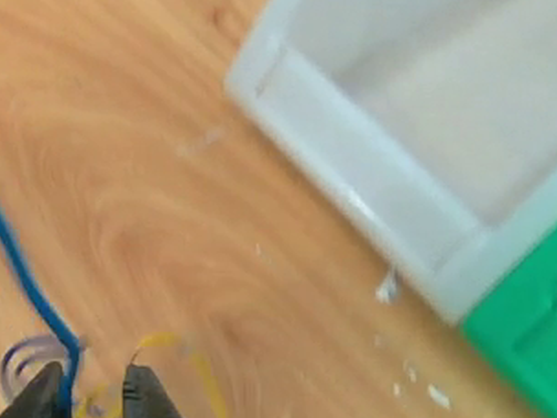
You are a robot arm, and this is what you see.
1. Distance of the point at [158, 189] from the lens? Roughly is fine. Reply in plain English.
That's 310 mm.
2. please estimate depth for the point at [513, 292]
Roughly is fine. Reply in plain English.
240 mm.
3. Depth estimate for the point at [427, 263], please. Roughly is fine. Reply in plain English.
The camera is 256 mm from the point at [427, 263].
